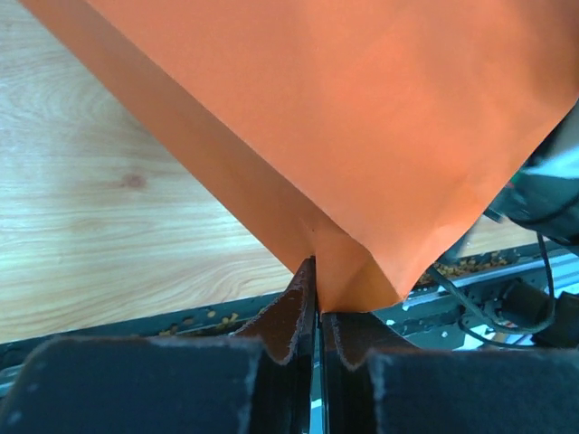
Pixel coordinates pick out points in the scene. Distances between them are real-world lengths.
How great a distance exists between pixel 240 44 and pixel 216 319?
0.301 metres

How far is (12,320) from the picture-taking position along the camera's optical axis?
0.953 feet

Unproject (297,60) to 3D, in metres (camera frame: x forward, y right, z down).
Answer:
(0.117, 0.003, -0.047)

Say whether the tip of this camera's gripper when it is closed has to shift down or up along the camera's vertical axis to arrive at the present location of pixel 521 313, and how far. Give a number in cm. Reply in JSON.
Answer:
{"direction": "down", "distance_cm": 11.7}

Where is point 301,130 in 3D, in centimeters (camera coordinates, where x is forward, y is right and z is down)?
(11.5, 0.4, -2.5)

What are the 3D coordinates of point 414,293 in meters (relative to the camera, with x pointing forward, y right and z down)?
(0.472, 0.156, 0.095)

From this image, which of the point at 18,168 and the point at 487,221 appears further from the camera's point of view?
the point at 487,221

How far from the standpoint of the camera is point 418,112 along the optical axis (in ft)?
0.382

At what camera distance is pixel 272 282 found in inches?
14.85

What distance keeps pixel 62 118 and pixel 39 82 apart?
2.4cm

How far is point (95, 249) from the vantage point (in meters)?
0.299

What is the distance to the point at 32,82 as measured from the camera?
252 millimetres

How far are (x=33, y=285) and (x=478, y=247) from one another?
0.482 meters

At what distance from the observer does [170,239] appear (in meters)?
0.321

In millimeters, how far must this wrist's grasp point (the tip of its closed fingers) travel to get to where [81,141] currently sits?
207

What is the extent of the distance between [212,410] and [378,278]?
7.8cm

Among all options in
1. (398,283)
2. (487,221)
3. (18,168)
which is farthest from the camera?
(487,221)

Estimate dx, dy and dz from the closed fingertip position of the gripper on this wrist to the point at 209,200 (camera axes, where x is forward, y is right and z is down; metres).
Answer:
(0.176, -0.076, -0.032)

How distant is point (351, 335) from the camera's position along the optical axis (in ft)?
0.257

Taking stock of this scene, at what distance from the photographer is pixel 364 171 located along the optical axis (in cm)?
11.2

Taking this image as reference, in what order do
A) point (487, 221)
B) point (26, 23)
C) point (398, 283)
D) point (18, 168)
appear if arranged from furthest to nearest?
point (487, 221), point (18, 168), point (26, 23), point (398, 283)

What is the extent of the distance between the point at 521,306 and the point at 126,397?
608 mm

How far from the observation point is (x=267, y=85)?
0.118m

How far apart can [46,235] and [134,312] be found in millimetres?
89

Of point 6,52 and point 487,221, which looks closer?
point 6,52

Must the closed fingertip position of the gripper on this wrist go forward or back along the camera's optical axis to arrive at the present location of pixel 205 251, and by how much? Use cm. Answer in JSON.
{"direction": "forward", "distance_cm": 18.8}

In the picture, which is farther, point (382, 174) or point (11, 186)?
point (11, 186)
